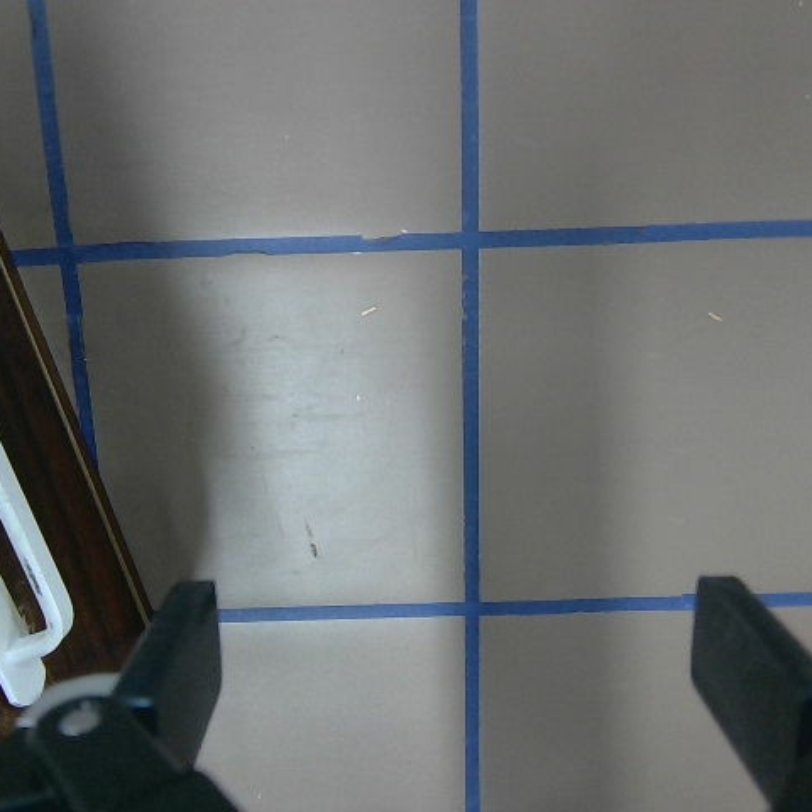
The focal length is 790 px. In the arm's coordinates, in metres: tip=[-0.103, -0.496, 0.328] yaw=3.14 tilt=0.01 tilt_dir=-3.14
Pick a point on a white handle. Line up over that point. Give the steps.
White handle: pixel (14, 652)
Going straight down, the gripper lands at: (422, 357)
Offset right in the picture ~ -0.179 m
Offset up in the picture ~ -0.100 m
Picture right, in the arm's axes = (cos(yaw), sin(yaw)) = (cos(3.14), sin(3.14)) = (-1.000, 0.002)
Picture up, in the arm's axes = (-sin(yaw), cos(yaw)) = (-0.002, -1.000)
Move = offset right * picture right + offset up * picture up = -0.179 * (-1.000, 0.002) + (-0.100) * (-0.002, -1.000) = (0.179, 0.100) m
Goal = tip + move = (-0.103, -0.496) + (0.179, 0.100) = (0.076, -0.396) m
Length of the move = sqrt(0.179**2 + 0.100**2) = 0.205 m
Lined up before moving (within 0.02 m)? 0.205 >= 0.02, so no
